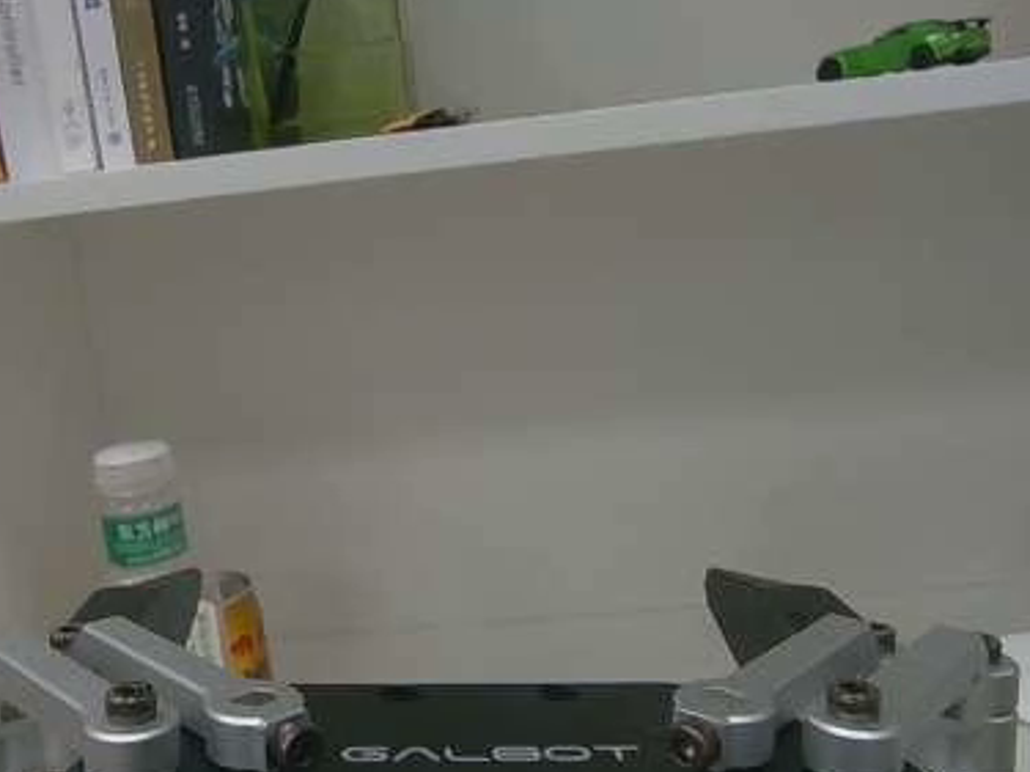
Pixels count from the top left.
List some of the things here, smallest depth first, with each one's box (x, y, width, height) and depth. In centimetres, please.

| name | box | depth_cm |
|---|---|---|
| green toy car | [816, 16, 176, 64] | 50.2 |
| white lidded jar | [93, 440, 99, 145] | 54.7 |

